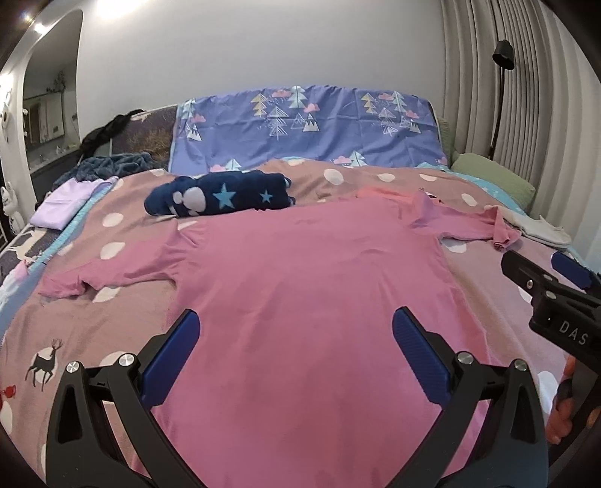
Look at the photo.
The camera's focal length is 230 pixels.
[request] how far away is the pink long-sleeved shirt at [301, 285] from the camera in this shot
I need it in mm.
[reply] It's about 286 mm away.
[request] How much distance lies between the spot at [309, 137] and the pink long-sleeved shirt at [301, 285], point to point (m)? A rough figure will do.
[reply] approx 0.95 m
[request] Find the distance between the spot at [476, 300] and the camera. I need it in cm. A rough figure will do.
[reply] That's 23 cm.
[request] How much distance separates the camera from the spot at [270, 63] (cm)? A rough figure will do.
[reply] About 103 cm.
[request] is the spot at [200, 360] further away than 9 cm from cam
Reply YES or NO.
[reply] YES.
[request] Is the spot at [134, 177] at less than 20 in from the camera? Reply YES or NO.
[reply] NO.
